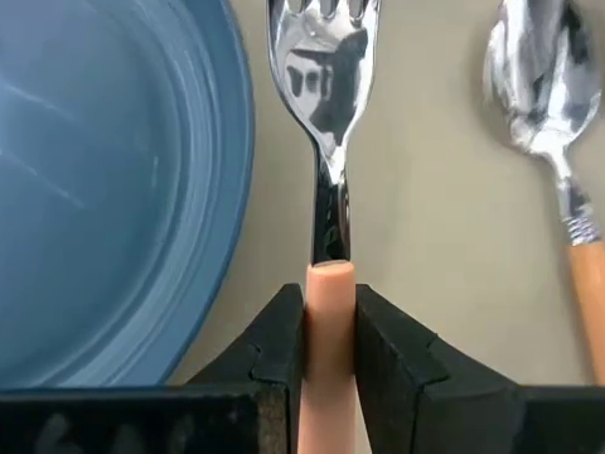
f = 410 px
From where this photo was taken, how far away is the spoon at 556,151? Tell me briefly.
154 mm from the camera.
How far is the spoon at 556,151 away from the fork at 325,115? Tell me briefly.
108 mm
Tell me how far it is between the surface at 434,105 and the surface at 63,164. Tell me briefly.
Around 147 mm.
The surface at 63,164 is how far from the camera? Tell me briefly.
I'd say 153 mm.
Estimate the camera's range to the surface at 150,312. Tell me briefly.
Around 142 mm.
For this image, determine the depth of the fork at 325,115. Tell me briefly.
The depth is 93 mm.
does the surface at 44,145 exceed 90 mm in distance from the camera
Yes
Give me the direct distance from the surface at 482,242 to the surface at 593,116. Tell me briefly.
61 mm or so.
